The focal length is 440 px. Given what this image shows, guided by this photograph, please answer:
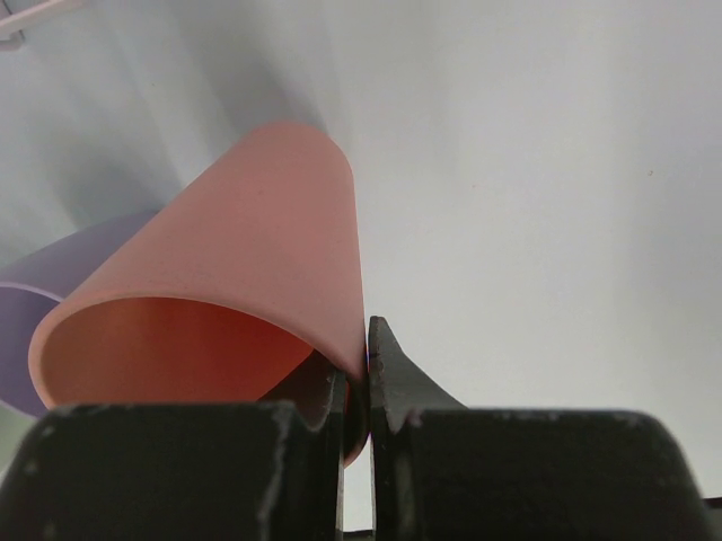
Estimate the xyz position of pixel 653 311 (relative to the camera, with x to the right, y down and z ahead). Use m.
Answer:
(0.176, 0.023, 0.265)

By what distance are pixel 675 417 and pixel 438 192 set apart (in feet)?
0.788

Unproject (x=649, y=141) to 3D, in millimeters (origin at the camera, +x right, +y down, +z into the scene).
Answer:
(142, -66, 217)

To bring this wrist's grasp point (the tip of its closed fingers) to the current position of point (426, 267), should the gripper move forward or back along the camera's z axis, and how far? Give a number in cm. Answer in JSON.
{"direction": "forward", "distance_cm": 11.3}

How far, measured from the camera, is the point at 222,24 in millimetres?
207

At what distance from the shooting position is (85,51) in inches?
8.56

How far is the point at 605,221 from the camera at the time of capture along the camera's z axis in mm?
240

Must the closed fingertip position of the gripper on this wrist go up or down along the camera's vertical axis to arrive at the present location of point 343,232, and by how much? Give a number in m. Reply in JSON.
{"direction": "up", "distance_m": 0.030}

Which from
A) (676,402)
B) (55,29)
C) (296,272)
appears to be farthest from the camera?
(676,402)

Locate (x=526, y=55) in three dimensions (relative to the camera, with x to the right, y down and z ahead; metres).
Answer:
(0.075, -0.102, 0.203)

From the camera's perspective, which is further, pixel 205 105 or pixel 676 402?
pixel 676 402

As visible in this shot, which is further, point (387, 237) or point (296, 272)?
point (387, 237)

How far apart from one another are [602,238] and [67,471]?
266 mm

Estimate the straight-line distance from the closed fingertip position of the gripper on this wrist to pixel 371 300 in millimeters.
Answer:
127

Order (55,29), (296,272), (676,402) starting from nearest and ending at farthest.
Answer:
(296,272), (55,29), (676,402)

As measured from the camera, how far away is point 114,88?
0.225 m

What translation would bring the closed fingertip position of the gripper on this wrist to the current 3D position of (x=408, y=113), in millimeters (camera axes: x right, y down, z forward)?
(24, -98, 71)

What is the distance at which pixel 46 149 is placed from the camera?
24.4cm

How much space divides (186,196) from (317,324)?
0.200 feet

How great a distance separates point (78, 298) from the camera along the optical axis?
88mm

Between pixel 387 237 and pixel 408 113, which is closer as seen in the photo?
pixel 408 113

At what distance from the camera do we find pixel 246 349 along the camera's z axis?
0.501ft

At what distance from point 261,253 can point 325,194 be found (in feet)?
0.167

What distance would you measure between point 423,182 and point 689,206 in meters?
0.142

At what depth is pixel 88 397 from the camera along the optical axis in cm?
11.6

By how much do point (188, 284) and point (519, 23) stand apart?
0.629 feet

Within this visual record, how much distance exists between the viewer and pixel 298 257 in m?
0.105
